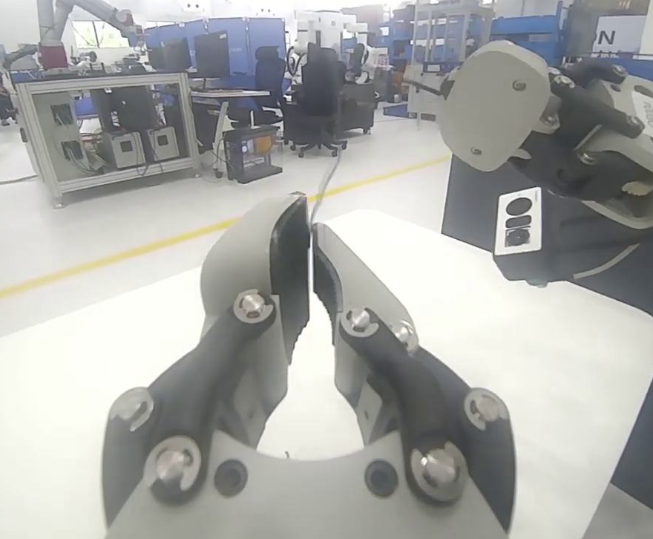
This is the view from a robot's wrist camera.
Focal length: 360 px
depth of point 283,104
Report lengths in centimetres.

393.0 centimetres

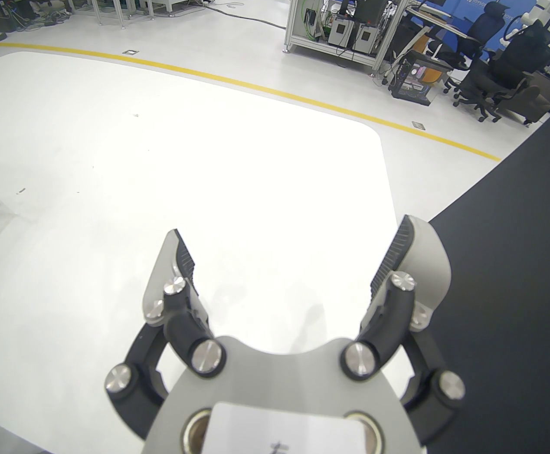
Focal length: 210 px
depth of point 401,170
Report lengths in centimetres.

154.8 centimetres

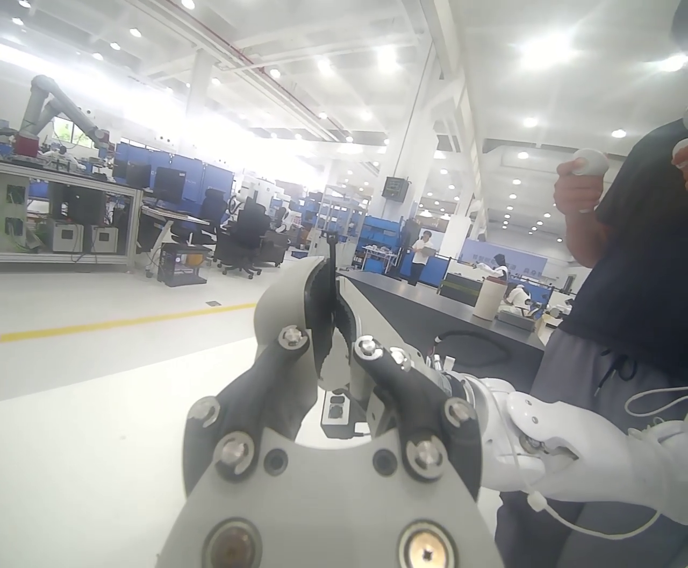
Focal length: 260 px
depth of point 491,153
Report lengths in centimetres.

617.2 centimetres

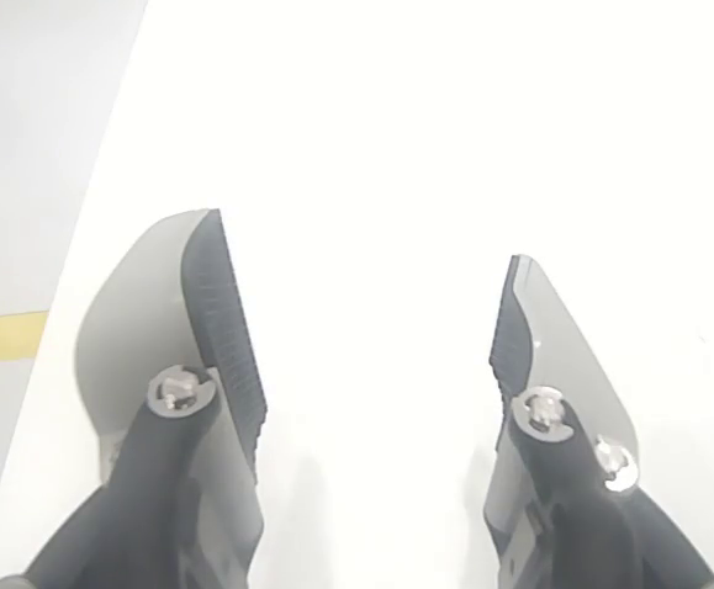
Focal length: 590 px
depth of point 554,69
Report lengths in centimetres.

31.6 centimetres

